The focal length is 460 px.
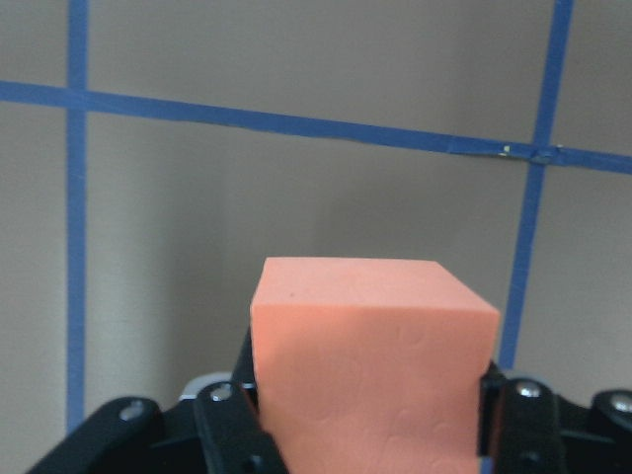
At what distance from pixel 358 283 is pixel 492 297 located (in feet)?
0.528

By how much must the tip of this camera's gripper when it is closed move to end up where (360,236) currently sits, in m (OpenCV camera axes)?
(0.009, -0.038, 0.095)

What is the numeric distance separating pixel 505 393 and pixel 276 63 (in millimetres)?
195

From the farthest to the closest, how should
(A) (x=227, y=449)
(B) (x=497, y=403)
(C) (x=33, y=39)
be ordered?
1. (C) (x=33, y=39)
2. (B) (x=497, y=403)
3. (A) (x=227, y=449)

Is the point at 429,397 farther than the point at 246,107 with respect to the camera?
No

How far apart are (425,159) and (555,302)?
0.113m

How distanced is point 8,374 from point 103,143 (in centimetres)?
13.8

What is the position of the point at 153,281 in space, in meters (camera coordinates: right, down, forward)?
(-0.093, 0.025, 0.251)

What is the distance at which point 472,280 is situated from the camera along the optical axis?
0.262 meters

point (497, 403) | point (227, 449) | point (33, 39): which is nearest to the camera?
point (227, 449)

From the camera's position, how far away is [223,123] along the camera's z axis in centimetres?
24.2

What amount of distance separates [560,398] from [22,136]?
0.263 meters

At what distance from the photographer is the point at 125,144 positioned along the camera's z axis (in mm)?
240

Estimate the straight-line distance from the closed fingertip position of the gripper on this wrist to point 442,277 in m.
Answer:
0.040

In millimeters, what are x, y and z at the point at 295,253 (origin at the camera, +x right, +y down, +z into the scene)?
(-16, 10, 253)

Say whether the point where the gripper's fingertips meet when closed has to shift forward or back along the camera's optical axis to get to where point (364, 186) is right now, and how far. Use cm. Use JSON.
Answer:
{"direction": "forward", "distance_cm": 9.2}

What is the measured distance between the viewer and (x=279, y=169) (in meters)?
0.247

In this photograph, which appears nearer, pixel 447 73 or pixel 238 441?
pixel 238 441

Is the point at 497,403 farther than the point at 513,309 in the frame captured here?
No

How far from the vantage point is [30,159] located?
0.238 m

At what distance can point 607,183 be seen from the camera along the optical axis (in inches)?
10.20

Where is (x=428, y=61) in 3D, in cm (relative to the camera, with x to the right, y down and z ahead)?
(5.5, -9.2, 24.4)

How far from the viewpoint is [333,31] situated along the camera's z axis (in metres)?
0.239

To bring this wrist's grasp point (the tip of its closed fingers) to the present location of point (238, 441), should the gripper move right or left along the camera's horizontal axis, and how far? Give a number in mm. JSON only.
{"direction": "left", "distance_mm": 27}

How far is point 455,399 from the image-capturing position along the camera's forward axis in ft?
0.346

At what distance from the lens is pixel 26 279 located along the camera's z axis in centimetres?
24.6

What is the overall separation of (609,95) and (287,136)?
0.178 meters
